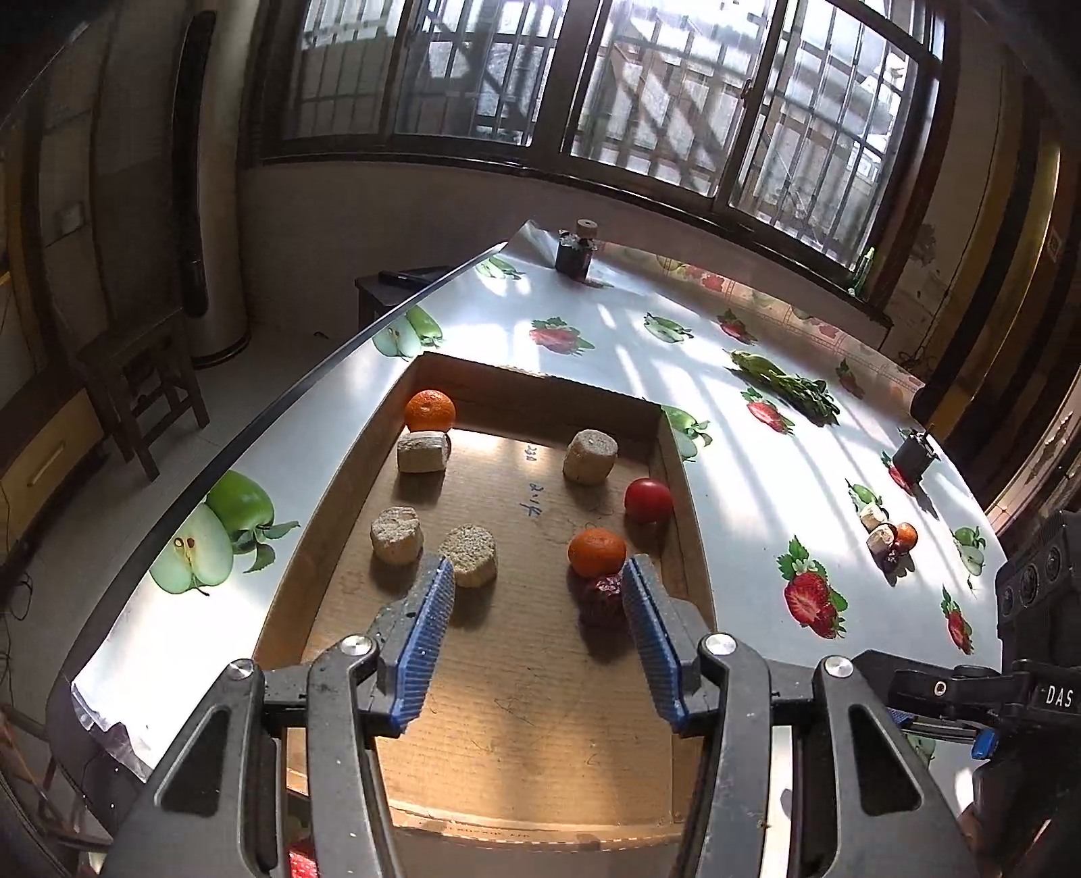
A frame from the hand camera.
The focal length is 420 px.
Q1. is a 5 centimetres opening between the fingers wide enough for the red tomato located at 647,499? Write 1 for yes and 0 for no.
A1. 1

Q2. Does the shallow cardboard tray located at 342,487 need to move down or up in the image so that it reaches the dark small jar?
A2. up

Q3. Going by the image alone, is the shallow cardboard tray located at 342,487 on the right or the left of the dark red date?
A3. left

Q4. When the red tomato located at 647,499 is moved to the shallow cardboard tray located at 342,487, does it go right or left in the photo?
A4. left

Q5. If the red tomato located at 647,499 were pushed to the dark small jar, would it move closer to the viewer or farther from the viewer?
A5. farther

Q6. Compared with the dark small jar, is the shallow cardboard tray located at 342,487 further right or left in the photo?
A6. left

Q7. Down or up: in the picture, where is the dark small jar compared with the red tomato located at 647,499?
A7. up

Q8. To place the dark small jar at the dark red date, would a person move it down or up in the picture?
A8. down

